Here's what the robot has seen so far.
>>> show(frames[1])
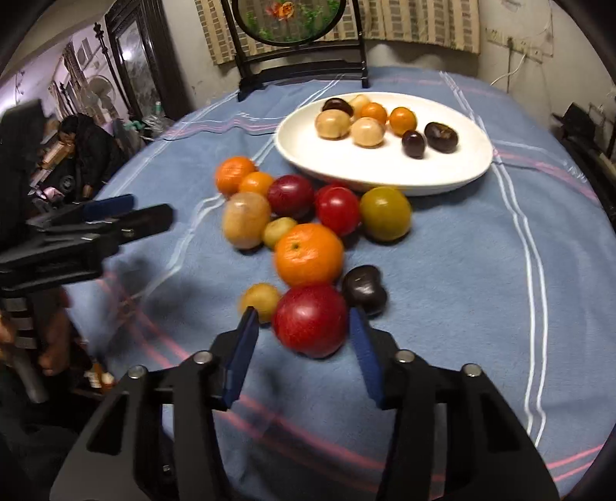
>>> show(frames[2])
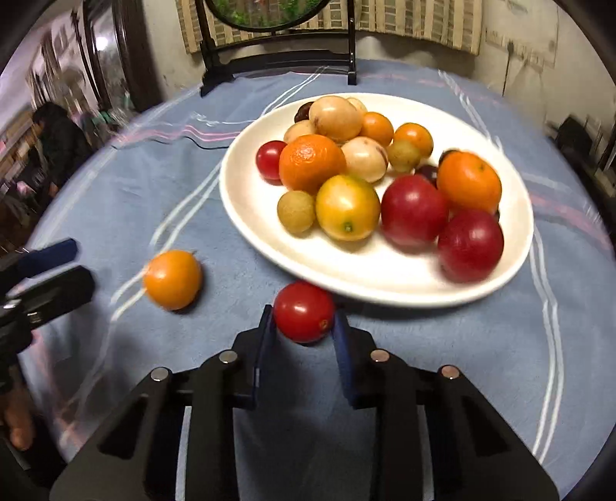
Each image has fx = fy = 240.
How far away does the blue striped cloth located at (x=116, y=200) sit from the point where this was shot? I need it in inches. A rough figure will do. 9 inches
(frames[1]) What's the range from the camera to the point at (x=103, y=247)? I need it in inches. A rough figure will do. 3 inches
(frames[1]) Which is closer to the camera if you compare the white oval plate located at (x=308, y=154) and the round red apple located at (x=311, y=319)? the round red apple
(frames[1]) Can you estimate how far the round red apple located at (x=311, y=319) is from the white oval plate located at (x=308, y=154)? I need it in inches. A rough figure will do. 8 inches
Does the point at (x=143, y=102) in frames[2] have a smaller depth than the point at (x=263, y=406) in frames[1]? no
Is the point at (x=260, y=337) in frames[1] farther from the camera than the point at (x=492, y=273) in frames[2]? yes
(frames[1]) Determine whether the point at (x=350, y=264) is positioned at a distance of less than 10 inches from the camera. yes
